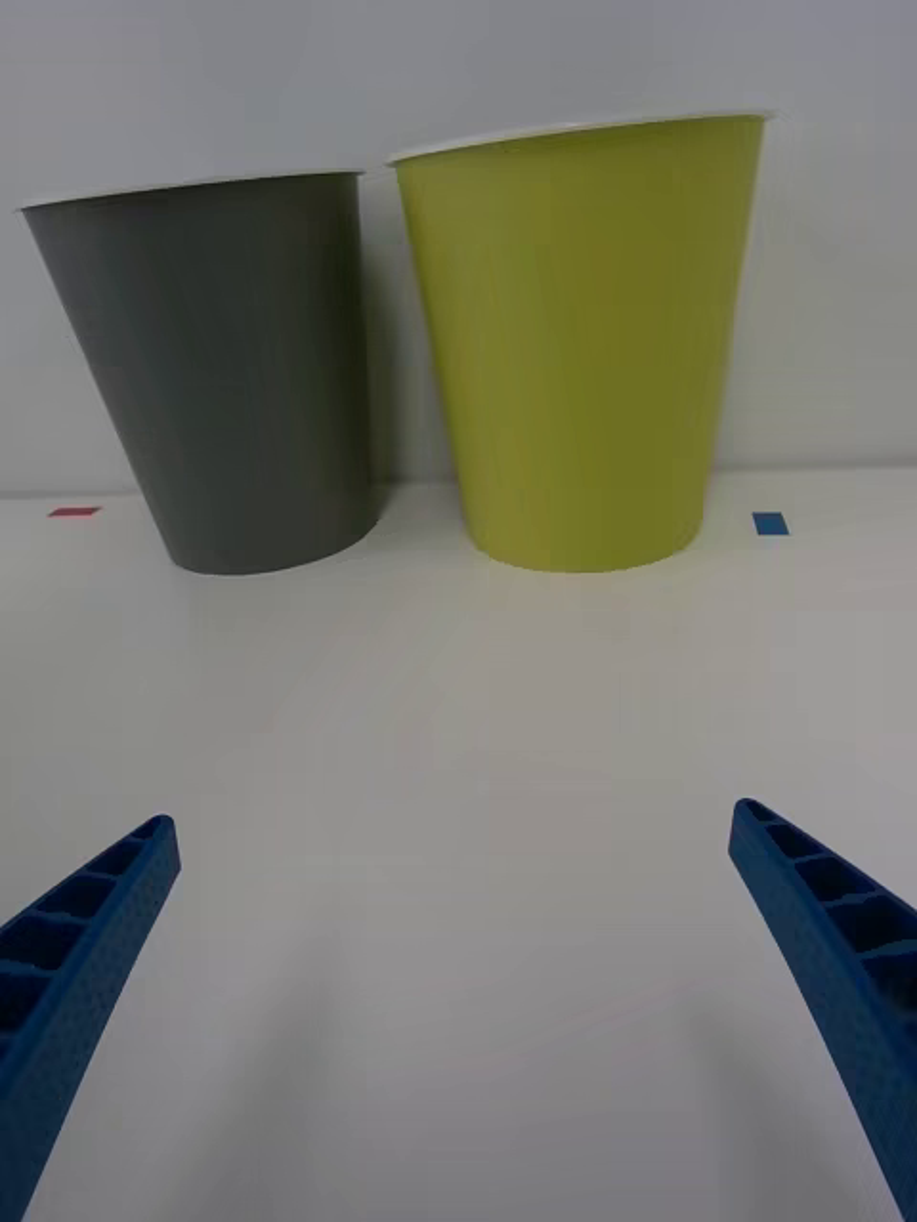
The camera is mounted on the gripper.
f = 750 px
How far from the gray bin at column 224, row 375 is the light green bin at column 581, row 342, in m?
about 0.200 meters

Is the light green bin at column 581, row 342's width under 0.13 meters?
no

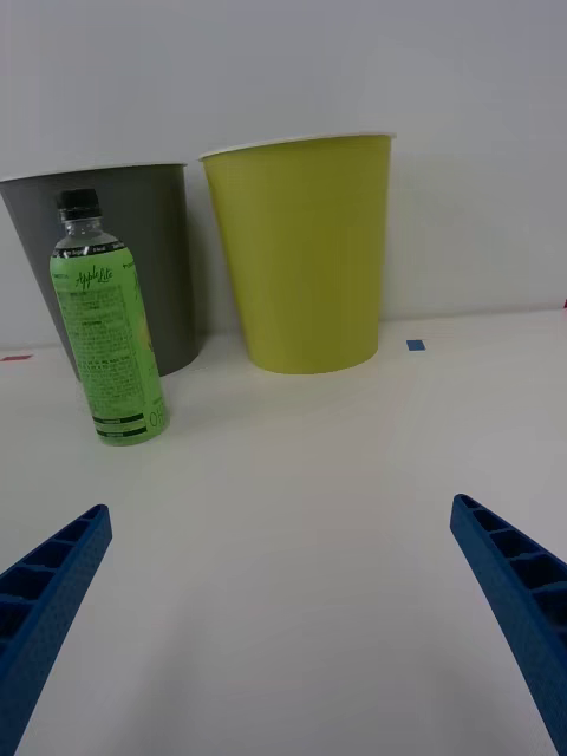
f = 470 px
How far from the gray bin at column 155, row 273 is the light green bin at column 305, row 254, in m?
about 0.167 meters

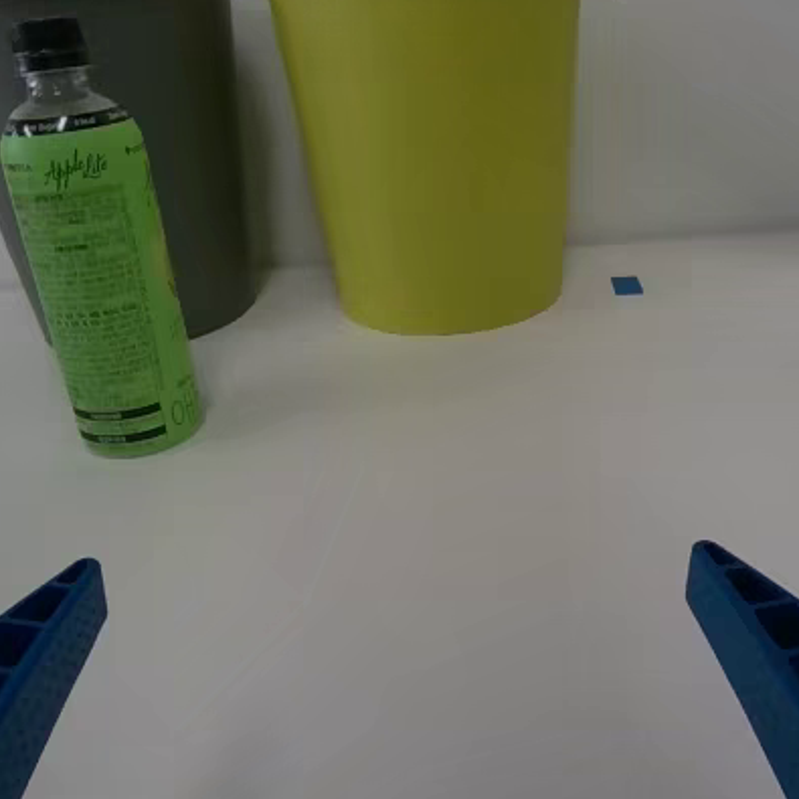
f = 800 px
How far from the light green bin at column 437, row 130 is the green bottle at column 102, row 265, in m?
about 0.200 meters

